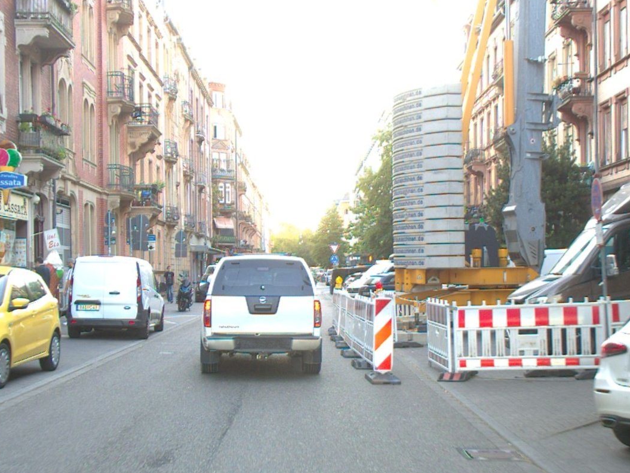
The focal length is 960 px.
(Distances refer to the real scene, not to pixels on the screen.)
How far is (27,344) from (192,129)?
5824 centimetres

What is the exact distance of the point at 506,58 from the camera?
24368mm

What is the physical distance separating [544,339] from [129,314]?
979cm

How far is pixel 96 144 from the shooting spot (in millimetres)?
36904

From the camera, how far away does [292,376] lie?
14.5 metres

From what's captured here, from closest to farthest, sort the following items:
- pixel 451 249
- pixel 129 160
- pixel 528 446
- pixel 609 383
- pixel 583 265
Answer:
pixel 609 383 < pixel 528 446 < pixel 583 265 < pixel 451 249 < pixel 129 160

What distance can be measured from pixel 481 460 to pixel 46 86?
24.2m

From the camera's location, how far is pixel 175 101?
57414mm

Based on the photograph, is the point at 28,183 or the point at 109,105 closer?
the point at 28,183

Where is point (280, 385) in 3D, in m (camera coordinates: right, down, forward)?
(-0.49, 2.00, 13.46)

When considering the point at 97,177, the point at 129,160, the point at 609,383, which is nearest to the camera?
the point at 609,383

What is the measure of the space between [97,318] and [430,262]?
7.72 meters

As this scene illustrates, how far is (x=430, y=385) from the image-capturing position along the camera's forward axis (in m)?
13.7

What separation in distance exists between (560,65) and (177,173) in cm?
2631

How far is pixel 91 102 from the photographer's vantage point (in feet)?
118

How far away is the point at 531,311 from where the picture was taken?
45.9ft

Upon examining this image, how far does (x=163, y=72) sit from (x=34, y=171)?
2969 cm

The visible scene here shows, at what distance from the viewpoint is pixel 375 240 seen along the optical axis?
234ft

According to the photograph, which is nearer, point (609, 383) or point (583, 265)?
point (609, 383)

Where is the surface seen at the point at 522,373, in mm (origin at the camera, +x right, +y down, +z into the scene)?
(3104, 1949, 14405)

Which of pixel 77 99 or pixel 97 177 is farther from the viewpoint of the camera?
pixel 97 177

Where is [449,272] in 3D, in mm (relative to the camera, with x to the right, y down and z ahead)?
(3267, 831, 23315)

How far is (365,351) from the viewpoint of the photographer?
55.0 feet
